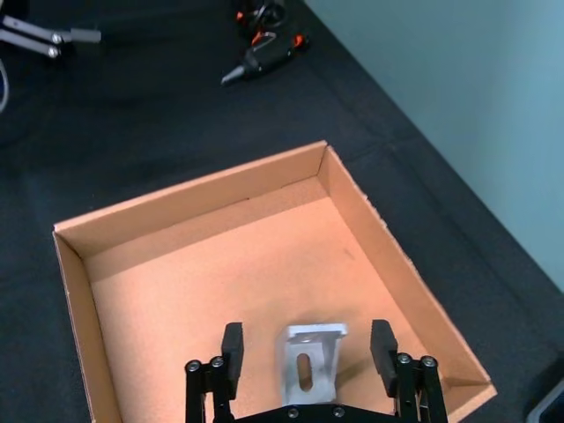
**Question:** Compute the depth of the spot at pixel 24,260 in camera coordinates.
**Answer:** 9.4in.

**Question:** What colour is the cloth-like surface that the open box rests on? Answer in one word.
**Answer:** Black

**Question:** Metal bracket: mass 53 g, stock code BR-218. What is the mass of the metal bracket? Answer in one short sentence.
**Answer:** The metal bracket has a mass of 53 g.

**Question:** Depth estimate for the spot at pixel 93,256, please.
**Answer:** 9.7in.

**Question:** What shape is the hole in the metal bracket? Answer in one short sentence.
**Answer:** The hole is a long slot with rounded ends.

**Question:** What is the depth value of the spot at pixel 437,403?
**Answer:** 4.7in.

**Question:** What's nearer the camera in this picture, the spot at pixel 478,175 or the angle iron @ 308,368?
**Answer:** The angle iron @ 308,368.

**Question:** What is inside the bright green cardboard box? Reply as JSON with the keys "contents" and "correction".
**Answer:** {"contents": "a silver metal bracket", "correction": "The cardboard box is brown, not bright green."}

